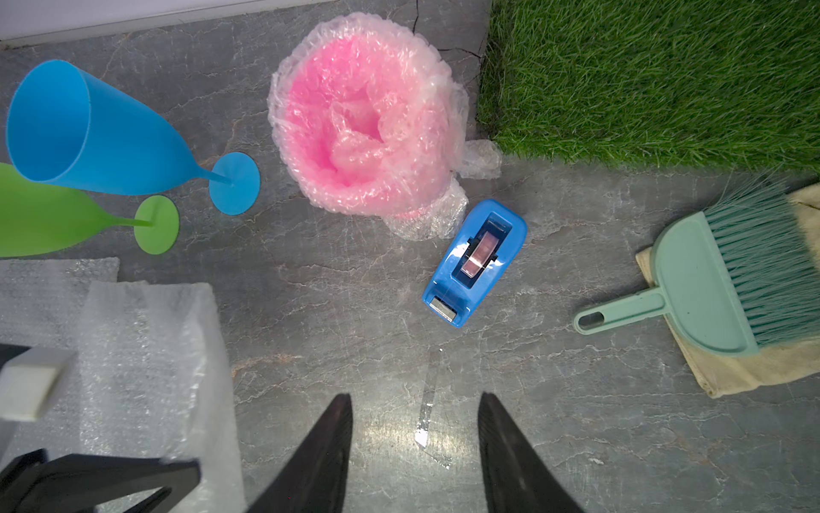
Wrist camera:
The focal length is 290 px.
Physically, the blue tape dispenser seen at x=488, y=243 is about 10.9 centimeters in length.
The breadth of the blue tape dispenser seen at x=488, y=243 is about 5.2 centimeters.
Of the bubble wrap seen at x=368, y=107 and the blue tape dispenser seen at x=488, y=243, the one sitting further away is the blue tape dispenser.
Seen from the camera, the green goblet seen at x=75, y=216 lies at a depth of 28.8 centimeters.
